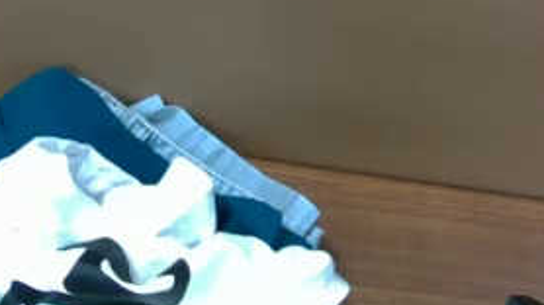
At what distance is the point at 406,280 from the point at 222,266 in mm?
215

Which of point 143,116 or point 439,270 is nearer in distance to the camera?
point 143,116

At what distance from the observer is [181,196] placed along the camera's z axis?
1.180 ft

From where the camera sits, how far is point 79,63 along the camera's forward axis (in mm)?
451

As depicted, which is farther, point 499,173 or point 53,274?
point 499,173

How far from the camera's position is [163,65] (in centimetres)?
44.8

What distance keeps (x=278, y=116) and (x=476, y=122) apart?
0.144 metres

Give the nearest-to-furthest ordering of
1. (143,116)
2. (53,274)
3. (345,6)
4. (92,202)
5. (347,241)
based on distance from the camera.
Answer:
(53,274)
(92,202)
(345,6)
(143,116)
(347,241)

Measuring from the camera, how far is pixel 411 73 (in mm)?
440

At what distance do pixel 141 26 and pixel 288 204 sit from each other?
0.156 m

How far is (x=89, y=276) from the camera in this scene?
0.995 ft

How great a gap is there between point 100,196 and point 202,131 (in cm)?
16.0

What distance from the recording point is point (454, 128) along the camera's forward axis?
1.622 ft

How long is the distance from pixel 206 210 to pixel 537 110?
0.253 m

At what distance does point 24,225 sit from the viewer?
0.310 meters

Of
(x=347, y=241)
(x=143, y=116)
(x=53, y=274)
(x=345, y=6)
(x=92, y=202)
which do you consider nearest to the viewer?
(x=53, y=274)

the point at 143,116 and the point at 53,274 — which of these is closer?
the point at 53,274

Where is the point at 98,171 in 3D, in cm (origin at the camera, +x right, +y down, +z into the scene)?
(-10.0, 1.1, 35.6)

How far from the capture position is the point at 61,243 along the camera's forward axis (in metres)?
0.309

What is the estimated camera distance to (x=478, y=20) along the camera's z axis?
393mm

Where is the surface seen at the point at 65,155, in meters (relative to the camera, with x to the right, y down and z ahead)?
(-0.109, 0.002, 0.325)

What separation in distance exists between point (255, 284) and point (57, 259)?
0.371ft

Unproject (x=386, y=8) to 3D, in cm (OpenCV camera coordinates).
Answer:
(6.7, -8.7, 38.8)
